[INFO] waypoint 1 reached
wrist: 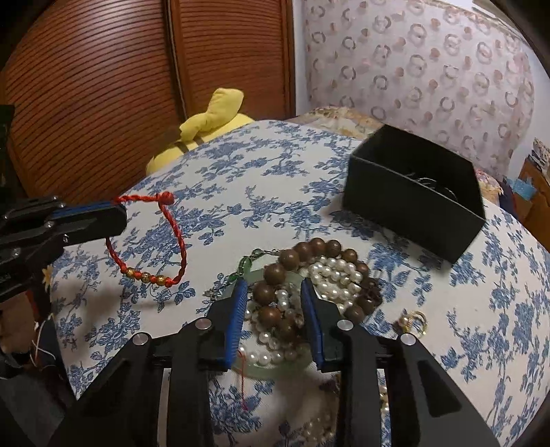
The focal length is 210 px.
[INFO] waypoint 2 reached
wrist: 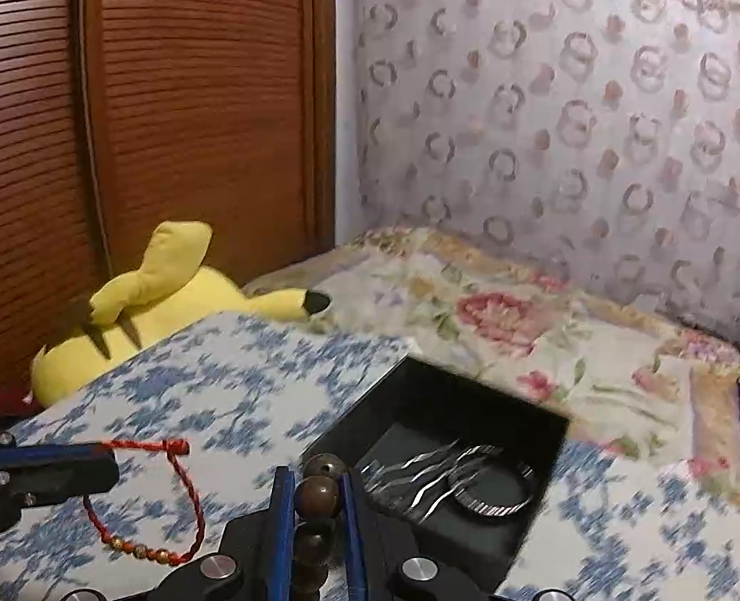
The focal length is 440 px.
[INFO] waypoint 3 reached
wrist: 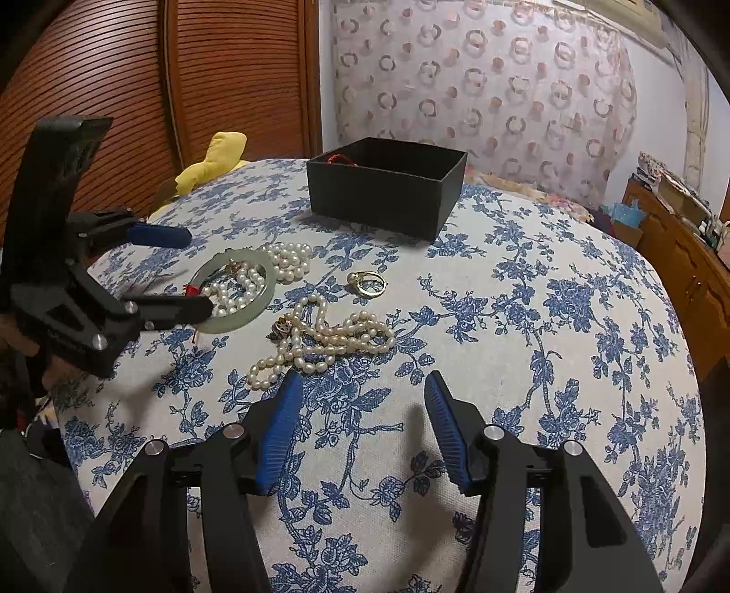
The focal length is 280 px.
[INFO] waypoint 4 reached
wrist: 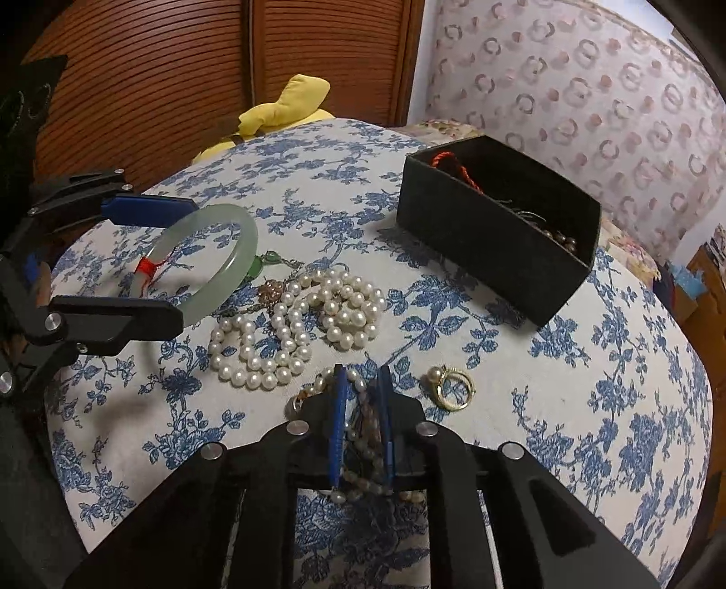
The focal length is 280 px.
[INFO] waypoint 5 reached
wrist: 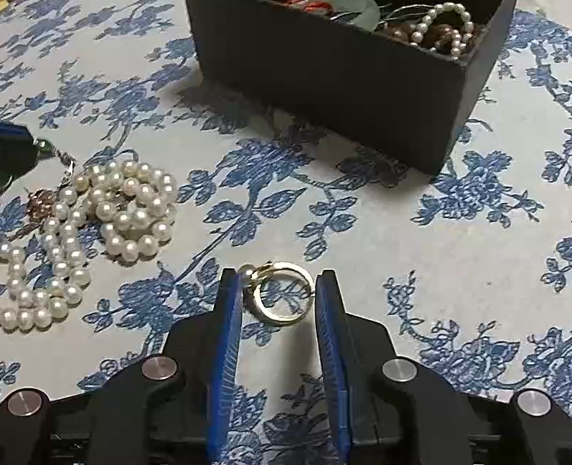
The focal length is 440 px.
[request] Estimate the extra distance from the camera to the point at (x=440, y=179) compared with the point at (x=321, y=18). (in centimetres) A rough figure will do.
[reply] 3 centimetres
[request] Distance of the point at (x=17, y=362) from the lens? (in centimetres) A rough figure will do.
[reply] 14 centimetres
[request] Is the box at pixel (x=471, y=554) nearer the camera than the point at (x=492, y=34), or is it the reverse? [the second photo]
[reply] The box at pixel (x=471, y=554)
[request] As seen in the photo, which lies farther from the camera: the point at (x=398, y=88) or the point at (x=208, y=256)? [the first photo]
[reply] The point at (x=398, y=88)
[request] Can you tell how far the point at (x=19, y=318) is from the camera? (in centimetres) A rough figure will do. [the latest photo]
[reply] 14 centimetres
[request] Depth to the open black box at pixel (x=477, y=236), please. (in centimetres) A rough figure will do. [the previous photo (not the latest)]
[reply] 15 centimetres
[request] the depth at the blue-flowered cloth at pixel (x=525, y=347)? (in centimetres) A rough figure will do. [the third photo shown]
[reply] 15 centimetres
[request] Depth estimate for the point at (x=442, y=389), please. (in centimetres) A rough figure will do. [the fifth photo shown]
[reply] 8 centimetres
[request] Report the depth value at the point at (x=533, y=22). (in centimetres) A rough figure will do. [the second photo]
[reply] 161 centimetres
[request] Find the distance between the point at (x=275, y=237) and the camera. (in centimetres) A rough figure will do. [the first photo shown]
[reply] 18 centimetres
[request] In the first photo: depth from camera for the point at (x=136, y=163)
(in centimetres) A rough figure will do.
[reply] 66 centimetres
